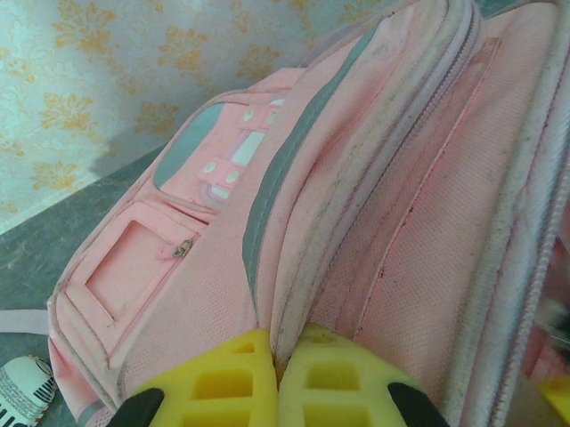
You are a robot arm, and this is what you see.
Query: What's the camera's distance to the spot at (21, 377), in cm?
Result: 32.3cm, roughly.
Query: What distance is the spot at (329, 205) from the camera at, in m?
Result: Somewhere near 0.083m.
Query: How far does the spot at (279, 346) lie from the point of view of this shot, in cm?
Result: 7.7cm, roughly.
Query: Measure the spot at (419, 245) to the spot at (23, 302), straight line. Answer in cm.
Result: About 46.3cm.
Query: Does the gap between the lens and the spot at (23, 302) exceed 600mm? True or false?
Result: false
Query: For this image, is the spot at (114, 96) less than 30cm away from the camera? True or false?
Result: false
